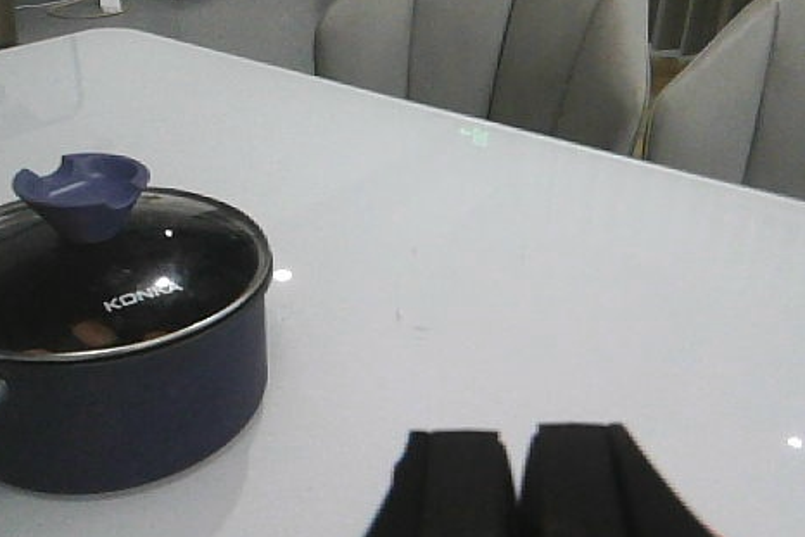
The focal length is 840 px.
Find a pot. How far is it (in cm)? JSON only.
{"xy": [109, 366], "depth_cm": 36.9}
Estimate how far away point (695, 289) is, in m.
0.65
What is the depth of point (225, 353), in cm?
41.0
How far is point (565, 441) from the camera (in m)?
0.11
